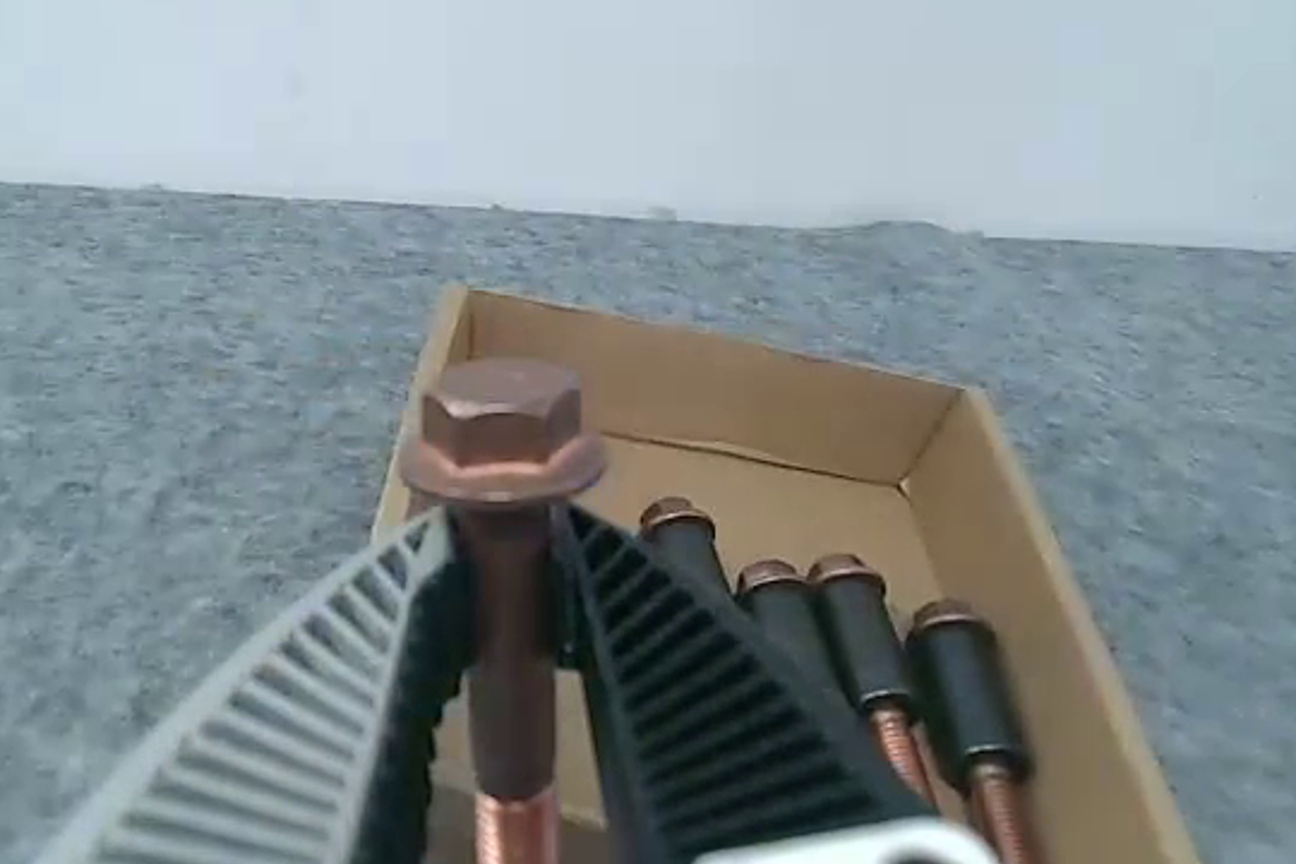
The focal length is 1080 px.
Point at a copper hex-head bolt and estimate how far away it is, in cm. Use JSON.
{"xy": [980, 747], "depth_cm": 25.3}
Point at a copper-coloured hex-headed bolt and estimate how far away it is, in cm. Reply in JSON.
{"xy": [848, 589], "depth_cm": 29.1}
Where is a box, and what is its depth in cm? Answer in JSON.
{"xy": [817, 457], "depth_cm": 35.7}
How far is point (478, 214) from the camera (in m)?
0.53
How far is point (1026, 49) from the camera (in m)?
0.48
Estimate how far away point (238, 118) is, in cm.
42.8
